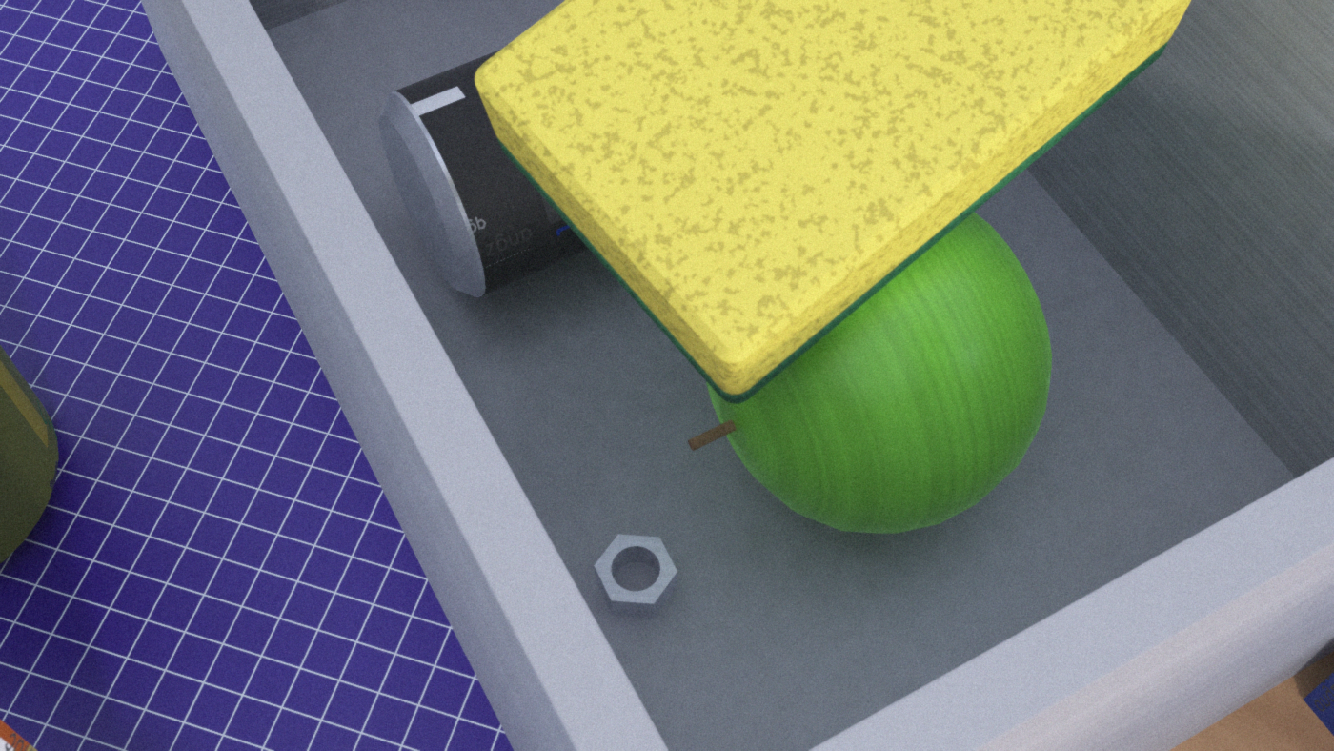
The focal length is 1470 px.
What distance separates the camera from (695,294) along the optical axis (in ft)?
0.829

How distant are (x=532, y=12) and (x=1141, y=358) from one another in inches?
7.71

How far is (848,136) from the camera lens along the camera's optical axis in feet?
0.849

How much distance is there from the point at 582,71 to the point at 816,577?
130 millimetres

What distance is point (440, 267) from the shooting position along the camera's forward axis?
0.365 m

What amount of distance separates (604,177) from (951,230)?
71mm

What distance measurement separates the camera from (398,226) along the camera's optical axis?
0.384 meters

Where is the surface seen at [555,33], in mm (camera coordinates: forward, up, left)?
(268, 62, 20)

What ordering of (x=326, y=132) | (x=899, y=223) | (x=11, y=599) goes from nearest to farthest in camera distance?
1. (x=899, y=223)
2. (x=11, y=599)
3. (x=326, y=132)

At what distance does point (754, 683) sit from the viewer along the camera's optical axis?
1.048 ft

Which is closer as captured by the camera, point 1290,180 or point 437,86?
point 1290,180

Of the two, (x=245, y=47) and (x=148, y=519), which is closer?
(x=245, y=47)

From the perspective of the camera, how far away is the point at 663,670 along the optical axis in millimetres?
321

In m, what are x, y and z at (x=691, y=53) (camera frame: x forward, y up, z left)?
(0.265, 0.058, -0.004)

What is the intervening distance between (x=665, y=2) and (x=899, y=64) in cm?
4.4

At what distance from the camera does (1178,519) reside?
0.340 metres

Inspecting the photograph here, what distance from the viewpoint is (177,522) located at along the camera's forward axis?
0.343m
